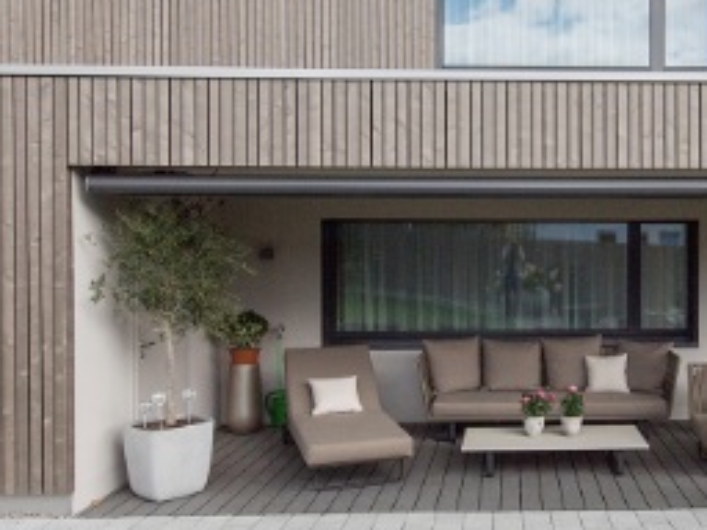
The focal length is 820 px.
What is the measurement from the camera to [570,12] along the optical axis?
9058 millimetres

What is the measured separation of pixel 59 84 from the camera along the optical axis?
6624 millimetres

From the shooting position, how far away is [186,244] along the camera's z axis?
7.29 m

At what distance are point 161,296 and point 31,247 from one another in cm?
99

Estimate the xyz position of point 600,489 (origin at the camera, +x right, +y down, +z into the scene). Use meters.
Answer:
(2.01, 1.81, 6.55)

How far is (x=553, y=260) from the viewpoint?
357 inches

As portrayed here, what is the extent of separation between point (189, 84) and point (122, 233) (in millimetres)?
1450

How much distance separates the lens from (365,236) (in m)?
9.44

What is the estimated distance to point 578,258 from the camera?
8989 millimetres

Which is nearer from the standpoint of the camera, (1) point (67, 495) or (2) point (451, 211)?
(1) point (67, 495)

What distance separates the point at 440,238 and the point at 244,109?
3.46m

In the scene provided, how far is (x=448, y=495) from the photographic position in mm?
6697

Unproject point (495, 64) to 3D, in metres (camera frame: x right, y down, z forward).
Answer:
(1.64, -2.31, 9.21)

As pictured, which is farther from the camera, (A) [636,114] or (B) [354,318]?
(B) [354,318]

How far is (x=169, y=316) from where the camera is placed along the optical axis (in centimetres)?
722

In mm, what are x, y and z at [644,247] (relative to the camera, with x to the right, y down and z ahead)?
(3255, -193, 8778)

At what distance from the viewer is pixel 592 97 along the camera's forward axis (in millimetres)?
6019

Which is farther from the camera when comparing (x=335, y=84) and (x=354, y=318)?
(x=354, y=318)

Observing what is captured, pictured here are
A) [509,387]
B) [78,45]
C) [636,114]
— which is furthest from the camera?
[78,45]

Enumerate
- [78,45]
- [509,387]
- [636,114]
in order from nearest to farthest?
[636,114], [509,387], [78,45]

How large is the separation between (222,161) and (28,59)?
4558mm

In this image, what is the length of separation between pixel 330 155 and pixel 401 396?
150 inches

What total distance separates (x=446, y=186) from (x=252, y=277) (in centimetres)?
382
